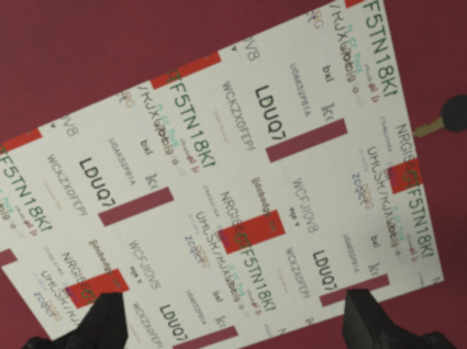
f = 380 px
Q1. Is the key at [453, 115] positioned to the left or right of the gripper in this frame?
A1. Right.

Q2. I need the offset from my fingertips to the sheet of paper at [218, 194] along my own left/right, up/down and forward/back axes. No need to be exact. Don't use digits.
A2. One centimetre to the left, then two centimetres up, then ten centimetres forward.

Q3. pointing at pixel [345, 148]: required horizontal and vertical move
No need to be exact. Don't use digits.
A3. Seven centimetres to the right, then five centimetres up.

